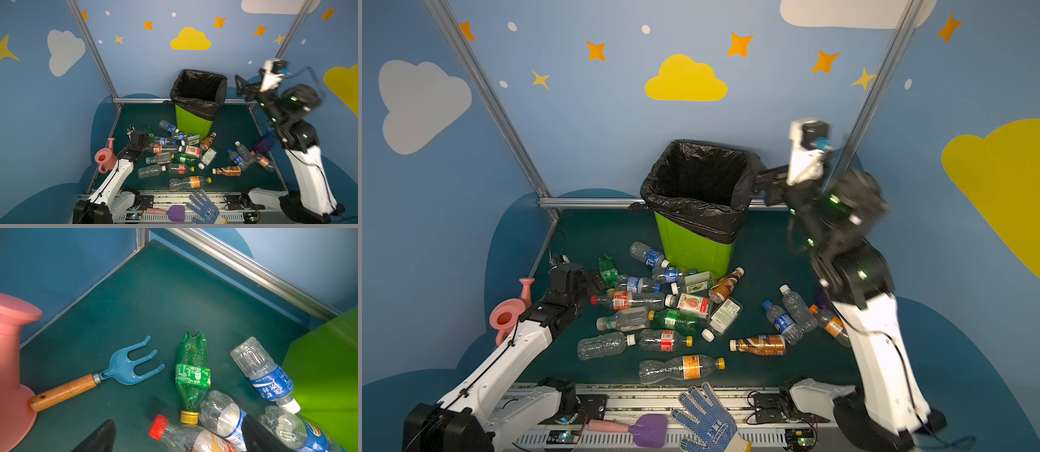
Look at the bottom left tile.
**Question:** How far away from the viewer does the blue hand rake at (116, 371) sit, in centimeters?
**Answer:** Maybe 22.5 centimeters.

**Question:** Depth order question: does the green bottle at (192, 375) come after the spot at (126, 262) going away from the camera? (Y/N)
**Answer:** N

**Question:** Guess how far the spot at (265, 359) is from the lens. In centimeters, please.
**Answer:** Roughly 25.2 centimeters from the viewpoint.

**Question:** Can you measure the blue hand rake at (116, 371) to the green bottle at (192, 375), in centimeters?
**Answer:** They're about 13.5 centimeters apart.

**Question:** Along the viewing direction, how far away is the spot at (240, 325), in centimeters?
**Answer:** It's about 36.0 centimeters away.

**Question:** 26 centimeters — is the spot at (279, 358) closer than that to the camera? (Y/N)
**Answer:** N

